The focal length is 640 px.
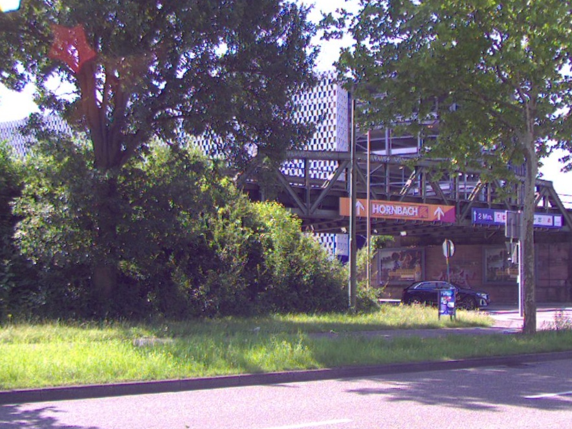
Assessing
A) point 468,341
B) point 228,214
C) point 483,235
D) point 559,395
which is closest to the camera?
point 559,395

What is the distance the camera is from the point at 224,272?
2294cm

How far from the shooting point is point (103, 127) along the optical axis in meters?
21.4

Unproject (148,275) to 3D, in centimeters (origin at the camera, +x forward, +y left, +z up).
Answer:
(2282, 502, -215)

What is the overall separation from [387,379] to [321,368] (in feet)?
4.10

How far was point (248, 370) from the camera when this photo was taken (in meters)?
9.97

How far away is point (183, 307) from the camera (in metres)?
22.2

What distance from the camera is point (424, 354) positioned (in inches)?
478

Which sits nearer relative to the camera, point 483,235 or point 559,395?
point 559,395

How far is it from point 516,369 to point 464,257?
40410 mm

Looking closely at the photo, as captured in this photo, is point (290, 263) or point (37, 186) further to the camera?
point (290, 263)

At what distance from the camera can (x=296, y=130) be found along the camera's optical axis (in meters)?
20.3

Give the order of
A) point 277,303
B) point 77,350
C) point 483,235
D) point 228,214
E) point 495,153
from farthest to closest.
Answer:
point 483,235
point 228,214
point 277,303
point 495,153
point 77,350

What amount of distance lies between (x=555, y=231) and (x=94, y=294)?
39.0m

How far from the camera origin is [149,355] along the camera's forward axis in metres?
9.93

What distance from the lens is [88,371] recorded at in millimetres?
9188

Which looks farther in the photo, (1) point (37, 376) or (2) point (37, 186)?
(2) point (37, 186)

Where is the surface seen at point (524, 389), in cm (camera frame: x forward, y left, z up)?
(895, -335, -237)

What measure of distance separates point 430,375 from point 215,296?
42.1 ft

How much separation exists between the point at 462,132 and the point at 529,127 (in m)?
2.64

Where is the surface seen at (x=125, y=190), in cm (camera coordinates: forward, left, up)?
(2361, 598, 85)

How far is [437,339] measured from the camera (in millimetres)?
15151

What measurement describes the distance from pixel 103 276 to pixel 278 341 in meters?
11.9
